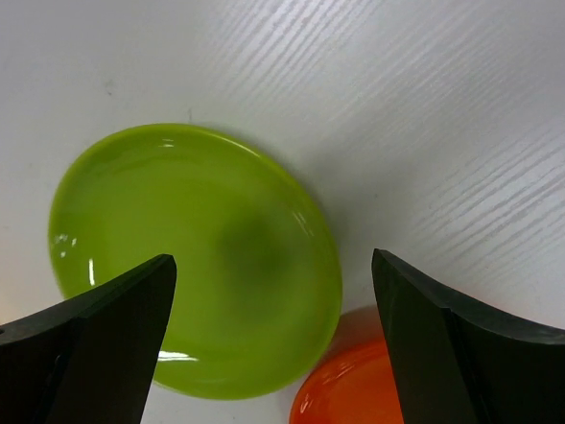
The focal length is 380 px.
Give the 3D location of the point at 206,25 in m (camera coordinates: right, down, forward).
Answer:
(-0.032, -0.080, 0.161)

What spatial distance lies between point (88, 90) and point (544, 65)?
19.7 centimetres

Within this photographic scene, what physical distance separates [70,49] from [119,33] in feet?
0.09

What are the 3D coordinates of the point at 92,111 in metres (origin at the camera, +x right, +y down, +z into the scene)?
(-0.093, -0.049, 0.186)

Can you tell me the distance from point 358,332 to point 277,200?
8.2 centimetres

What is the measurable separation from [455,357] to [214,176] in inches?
5.24

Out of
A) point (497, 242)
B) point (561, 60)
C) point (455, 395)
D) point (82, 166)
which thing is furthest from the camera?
point (82, 166)

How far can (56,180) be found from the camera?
0.671ft

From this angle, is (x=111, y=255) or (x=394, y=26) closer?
(x=394, y=26)

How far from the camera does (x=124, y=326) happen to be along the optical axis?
103 millimetres

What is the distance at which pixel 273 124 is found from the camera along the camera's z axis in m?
0.17

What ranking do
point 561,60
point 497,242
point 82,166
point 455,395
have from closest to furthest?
1. point 455,395
2. point 561,60
3. point 497,242
4. point 82,166

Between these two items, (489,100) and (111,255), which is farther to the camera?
(111,255)

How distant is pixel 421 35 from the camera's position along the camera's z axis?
146 millimetres

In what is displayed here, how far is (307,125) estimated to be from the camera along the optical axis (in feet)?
0.55

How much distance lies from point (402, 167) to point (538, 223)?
6.3cm

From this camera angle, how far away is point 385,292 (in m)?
0.13

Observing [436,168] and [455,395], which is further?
[436,168]

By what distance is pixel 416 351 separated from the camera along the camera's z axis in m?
0.10

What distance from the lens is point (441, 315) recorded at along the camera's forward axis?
8.3 centimetres

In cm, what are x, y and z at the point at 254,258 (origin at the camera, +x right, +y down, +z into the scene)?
(-1.4, 2.3, 19.2)

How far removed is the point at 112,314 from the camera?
0.10 m

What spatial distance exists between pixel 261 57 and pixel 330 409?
18.3 cm
